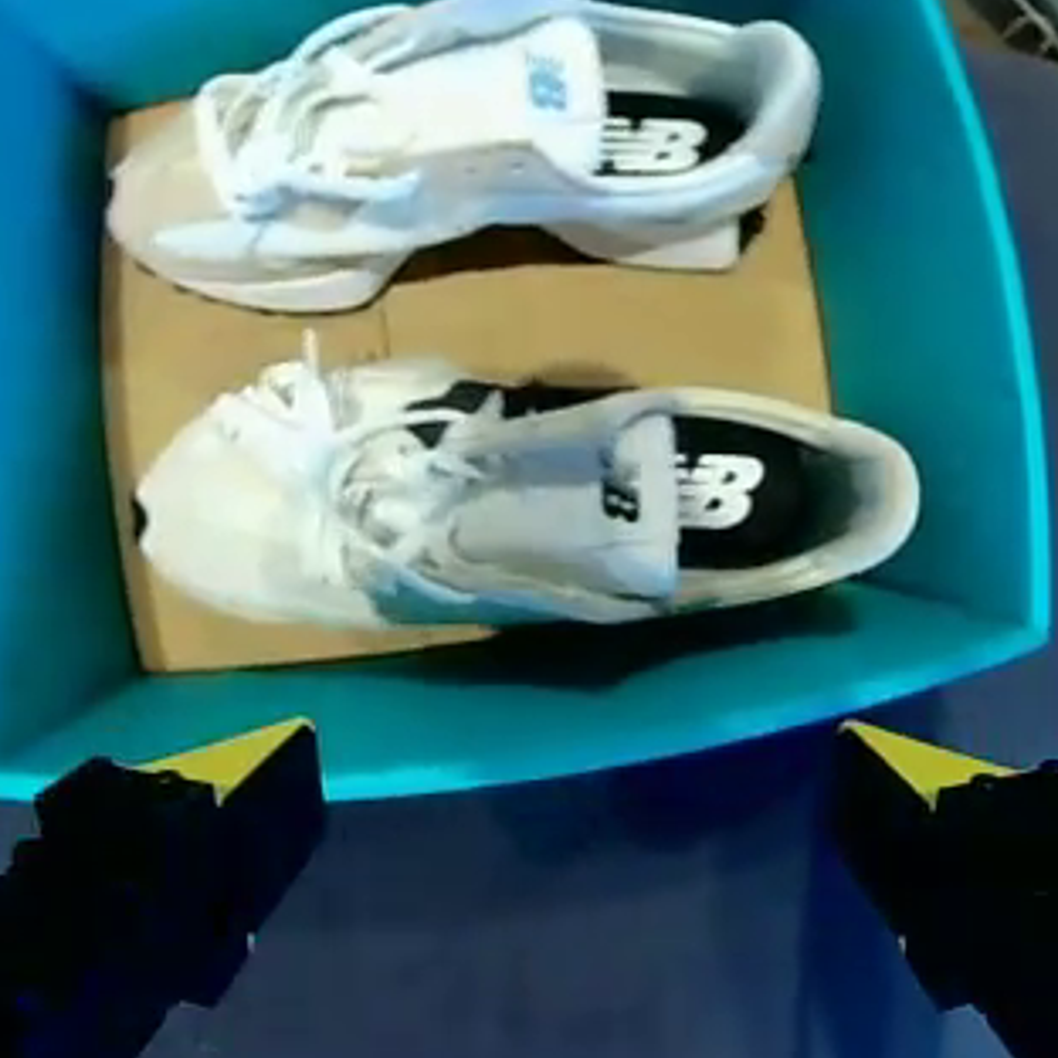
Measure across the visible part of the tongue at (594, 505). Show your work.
Physical span ~ 6.3 cm
Edges: (466, 505), (676, 505)
Span in the image = 676 - 466 = 210 px
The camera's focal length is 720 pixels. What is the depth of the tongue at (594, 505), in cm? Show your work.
Depth = focal length * physical span / span in the image = 720 * 6.3 / 210 = 21.6 cm
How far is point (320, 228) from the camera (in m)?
0.23
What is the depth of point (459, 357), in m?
0.31
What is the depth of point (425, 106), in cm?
21.5
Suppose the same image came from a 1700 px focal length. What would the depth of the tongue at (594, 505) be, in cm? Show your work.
Depth = focal length * physical span / span in the image = 1700 * 6.3 / 210 = 51.0 cm
